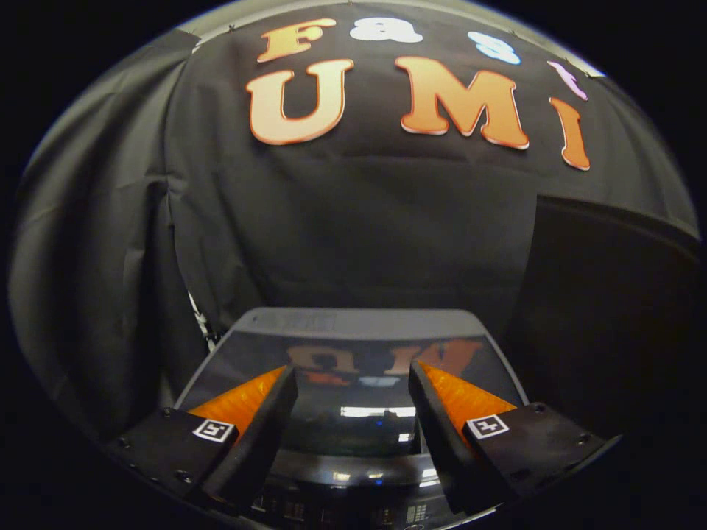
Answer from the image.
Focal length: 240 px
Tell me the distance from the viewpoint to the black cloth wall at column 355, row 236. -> 620 millimetres.
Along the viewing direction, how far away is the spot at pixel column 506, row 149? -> 471 millimetres.
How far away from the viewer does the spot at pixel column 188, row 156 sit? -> 517 millimetres.
